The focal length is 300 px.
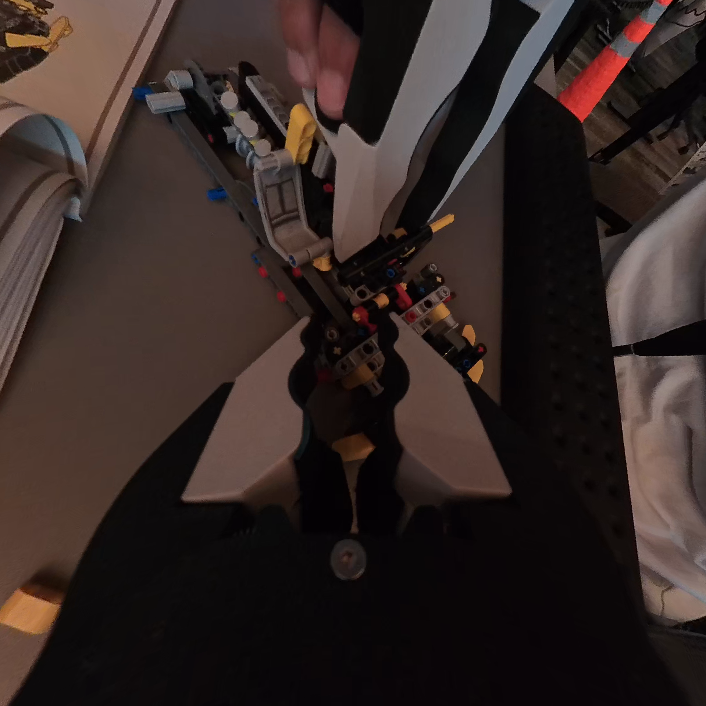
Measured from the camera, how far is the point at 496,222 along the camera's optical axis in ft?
0.827

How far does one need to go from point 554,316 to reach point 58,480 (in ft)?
0.934

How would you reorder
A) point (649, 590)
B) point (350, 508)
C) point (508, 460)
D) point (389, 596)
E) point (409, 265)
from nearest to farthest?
point (389, 596)
point (508, 460)
point (350, 508)
point (409, 265)
point (649, 590)

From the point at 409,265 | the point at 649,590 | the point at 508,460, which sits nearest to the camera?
the point at 508,460

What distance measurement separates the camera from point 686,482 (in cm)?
22.8

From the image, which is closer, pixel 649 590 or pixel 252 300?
pixel 252 300

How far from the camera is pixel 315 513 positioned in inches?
5.45

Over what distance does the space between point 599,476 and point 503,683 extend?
20.4 cm

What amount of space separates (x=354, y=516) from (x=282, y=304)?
115 millimetres

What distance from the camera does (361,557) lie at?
0.168 feet

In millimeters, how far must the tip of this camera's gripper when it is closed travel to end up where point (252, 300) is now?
54

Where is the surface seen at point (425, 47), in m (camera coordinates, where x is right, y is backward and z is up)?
(0.018, -0.071, 0.073)

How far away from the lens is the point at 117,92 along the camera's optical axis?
152mm

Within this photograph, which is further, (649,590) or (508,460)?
(649,590)

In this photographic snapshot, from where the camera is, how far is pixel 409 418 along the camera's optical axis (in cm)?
8.2

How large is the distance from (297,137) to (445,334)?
11.5cm

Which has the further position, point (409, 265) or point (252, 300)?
point (409, 265)

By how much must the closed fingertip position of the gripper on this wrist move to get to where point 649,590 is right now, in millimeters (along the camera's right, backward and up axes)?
(270, -117, -231)

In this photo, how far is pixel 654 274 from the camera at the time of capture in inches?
9.47

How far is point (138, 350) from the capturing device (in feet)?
0.423

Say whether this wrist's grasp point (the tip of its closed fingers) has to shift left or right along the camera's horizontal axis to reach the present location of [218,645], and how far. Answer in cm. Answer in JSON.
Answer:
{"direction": "left", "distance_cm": 1.9}

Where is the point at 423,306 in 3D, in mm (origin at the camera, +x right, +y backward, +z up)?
(39, -162, 25)

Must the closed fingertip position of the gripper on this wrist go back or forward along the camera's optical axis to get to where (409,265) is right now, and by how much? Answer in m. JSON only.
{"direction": "forward", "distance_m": 0.049}

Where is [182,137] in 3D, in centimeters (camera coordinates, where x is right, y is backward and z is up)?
(-9.4, -16.3, 11.9)

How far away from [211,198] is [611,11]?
16.873 ft

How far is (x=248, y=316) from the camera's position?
0.151 m

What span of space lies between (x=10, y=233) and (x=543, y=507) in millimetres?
185
